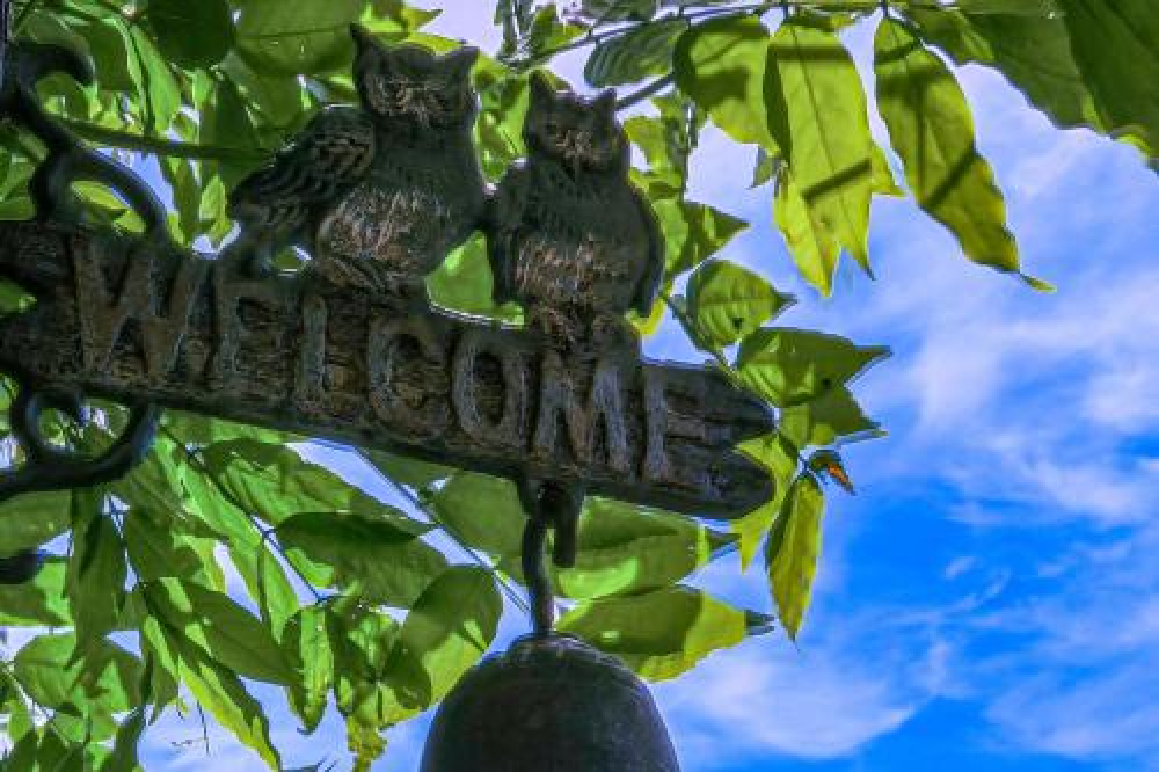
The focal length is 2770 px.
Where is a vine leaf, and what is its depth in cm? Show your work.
Position in the image: (942, 147)
Opposite edges: (881, 22), (1034, 286)
Size in the image = sqrt((1034 - 881)**2 + (286 - 22)**2) = 305 px
True size ~ 8.7 cm
Distance = focal length * true size / size in the image = 2770 * 8.7 / 305 = 79.0 cm
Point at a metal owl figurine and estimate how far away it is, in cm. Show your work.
Position in the image: (374, 175)
Opposite edges: (258, 272), (476, 52)
Size in the image = sqrt((476 - 258)**2 + (272 - 52)**2) = 310 px
True size ~ 8.3 cm
Distance = focal length * true size / size in the image = 2770 * 8.3 / 310 = 74.2 cm
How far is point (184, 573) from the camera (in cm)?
92.3
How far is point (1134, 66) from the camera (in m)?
0.683
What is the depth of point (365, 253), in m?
0.730
